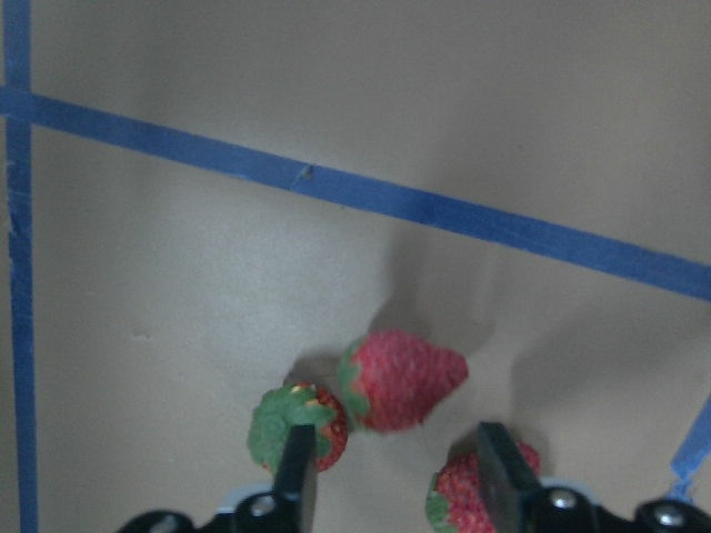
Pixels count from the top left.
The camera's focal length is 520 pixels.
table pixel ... (166, 278)
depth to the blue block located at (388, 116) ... not in frame
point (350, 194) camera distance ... 15.5 centimetres
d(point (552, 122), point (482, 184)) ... 2.4 centimetres
